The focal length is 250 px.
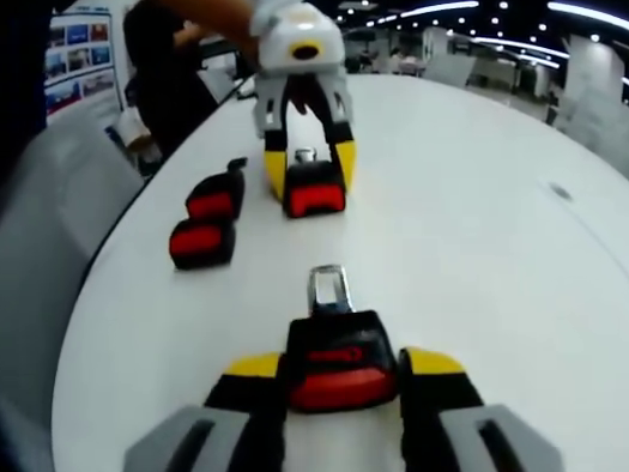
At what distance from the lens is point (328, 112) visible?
0.745ft

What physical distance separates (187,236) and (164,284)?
46 mm

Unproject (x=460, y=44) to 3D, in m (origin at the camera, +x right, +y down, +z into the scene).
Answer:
(3.143, -4.350, 3.722)

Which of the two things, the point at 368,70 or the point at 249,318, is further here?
the point at 368,70

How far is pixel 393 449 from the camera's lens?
0.08m

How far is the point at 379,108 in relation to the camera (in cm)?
54.5

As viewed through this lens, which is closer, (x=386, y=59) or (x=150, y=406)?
(x=150, y=406)

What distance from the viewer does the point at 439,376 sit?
2.88 inches

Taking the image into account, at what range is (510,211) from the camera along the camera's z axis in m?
0.21

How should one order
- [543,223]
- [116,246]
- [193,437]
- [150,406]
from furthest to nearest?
[116,246]
[543,223]
[150,406]
[193,437]

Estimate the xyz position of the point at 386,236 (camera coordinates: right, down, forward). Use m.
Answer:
(0.057, 0.000, 0.196)

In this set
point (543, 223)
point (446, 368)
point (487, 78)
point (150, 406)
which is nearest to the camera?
point (446, 368)

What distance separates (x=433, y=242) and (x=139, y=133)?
71.78 inches

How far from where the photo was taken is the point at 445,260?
17.0 cm

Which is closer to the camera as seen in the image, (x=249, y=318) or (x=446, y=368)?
(x=446, y=368)

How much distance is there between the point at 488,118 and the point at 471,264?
59.1cm

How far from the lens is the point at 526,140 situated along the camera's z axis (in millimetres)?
382

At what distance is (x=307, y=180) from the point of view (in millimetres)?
211

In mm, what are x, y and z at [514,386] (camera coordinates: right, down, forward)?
(112, 86, 90)

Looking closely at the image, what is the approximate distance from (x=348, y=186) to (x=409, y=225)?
0.237 feet

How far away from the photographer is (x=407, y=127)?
0.42 metres

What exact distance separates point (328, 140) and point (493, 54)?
6268 millimetres

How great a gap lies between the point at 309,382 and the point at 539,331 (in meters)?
0.15
